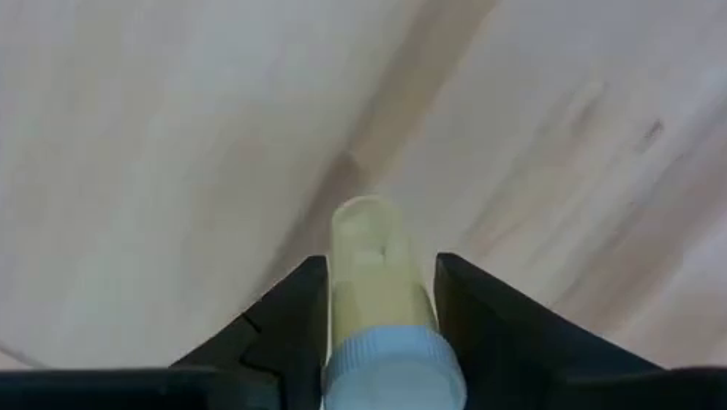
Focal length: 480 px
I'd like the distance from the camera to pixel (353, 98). It's 6.4 inches away.
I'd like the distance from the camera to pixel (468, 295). It's 3.3 inches away.
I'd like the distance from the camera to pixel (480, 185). It's 7.7 inches away.
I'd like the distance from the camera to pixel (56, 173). It's 5.9 inches away.
